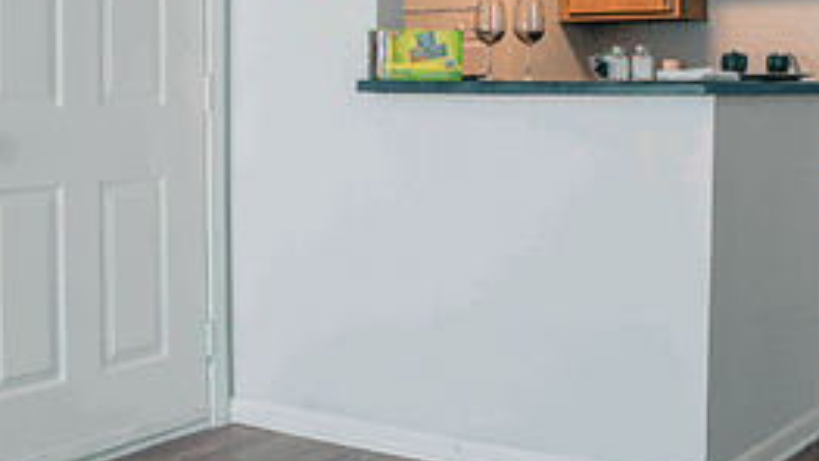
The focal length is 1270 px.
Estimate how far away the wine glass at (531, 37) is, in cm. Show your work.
Edge pixels: (529, 0), (529, 80)
True span ~ 24.0 cm
Span in the image = 80 - 0 = 80 px
Distance = focal length * true span / span in the image = 1270 * 24.0 / 80 = 381.0 cm
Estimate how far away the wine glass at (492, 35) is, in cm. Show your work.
Edge pixels: (490, 0), (490, 80)
True span ~ 23.9 cm
Span in the image = 80 - 0 = 80 px
Distance = focal length * true span / span in the image = 1270 * 23.9 / 80 = 379.4 cm
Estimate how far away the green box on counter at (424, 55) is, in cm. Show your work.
Edge pixels: (377, 54), (463, 55)
True span ~ 25.6 cm
Span in the image = sqrt((463 - 377)**2 + (55 - 54)**2) = 86 px
Distance = focal length * true span / span in the image = 1270 * 25.6 / 86 = 378.0 cm
